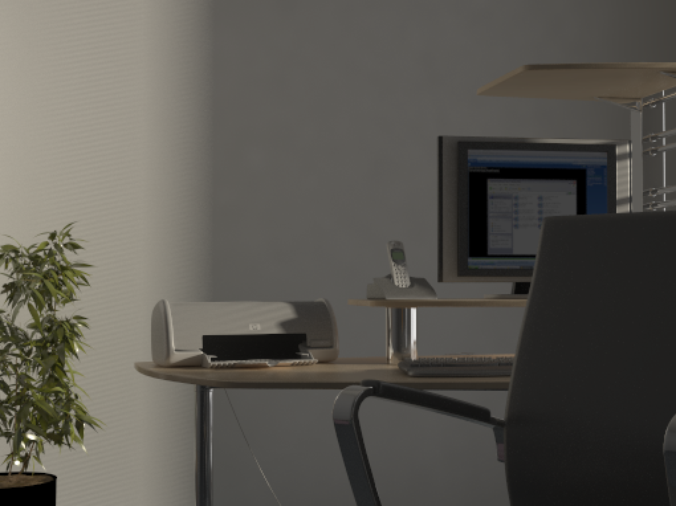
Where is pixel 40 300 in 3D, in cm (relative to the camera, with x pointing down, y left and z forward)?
(15, 91, 374)

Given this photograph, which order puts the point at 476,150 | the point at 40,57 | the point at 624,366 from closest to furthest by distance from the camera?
the point at 624,366
the point at 476,150
the point at 40,57

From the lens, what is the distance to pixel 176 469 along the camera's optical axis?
4.42 metres

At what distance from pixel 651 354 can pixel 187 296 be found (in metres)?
2.87

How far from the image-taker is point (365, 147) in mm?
4582

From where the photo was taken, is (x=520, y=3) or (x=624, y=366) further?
(x=520, y=3)

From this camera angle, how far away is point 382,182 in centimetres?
459

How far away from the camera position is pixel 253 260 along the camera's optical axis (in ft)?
14.7

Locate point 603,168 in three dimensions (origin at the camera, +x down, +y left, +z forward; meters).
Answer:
(-0.22, -0.69, 3.02)

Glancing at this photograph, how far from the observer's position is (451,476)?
461cm

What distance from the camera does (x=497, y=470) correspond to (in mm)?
4650

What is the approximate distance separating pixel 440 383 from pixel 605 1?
2.89m

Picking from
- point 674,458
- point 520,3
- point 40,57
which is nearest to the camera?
point 674,458

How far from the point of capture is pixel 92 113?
4.39m

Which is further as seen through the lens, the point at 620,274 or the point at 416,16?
the point at 416,16

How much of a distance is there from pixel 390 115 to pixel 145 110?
93 cm

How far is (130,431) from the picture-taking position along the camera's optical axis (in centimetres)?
439

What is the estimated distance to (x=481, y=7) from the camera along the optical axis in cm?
469

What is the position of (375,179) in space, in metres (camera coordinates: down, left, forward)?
(-0.29, -0.15, 4.59)

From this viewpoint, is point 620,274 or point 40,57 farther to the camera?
point 40,57

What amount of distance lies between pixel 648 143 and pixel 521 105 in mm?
1447

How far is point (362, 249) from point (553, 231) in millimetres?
2597

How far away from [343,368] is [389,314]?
214 mm
